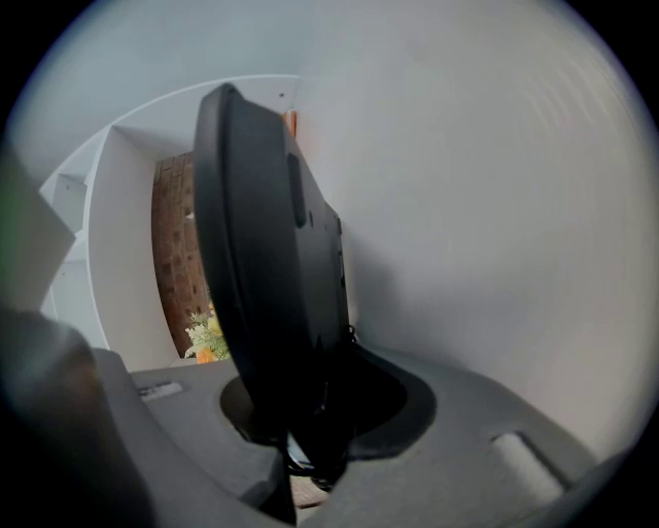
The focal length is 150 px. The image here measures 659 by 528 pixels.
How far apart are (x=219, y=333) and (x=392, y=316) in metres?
0.330

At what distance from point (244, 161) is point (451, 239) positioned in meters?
0.081

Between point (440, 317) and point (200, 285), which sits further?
point (200, 285)

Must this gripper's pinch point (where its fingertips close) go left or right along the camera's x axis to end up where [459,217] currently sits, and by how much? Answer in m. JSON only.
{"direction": "right", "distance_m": 0.058}

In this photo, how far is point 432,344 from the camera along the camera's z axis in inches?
2.66

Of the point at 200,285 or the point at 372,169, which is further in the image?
the point at 200,285

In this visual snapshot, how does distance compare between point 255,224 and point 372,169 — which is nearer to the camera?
point 255,224

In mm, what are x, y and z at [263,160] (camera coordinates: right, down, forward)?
(-20, -31, 39)

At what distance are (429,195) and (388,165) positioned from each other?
3.6 centimetres

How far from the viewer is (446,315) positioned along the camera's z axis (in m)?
0.060

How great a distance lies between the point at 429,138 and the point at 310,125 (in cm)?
24.7

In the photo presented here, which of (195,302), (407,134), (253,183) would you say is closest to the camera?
(253,183)

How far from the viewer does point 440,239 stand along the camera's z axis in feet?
0.197

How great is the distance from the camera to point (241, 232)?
4.1cm

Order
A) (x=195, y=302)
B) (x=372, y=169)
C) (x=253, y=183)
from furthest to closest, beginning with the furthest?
(x=195, y=302), (x=372, y=169), (x=253, y=183)

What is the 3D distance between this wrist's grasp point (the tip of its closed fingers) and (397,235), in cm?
8.7

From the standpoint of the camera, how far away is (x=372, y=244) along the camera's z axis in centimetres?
11.2

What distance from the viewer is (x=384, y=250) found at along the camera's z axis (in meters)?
0.099

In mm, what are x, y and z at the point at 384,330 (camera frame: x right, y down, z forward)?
(41, 50, 108)

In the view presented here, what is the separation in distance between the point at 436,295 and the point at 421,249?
0.024 meters

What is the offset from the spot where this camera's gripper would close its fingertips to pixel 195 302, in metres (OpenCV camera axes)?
(-0.483, 0.085, 0.341)

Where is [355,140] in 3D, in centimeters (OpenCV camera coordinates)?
(2.1, -10.1, 10.6)

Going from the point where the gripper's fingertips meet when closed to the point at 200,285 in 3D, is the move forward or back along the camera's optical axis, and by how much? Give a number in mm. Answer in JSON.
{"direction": "forward", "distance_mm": 349}

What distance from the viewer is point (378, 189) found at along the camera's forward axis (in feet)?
0.309

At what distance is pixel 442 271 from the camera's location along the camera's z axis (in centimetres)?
6.1

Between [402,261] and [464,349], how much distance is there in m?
0.055

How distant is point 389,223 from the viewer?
0.090 meters
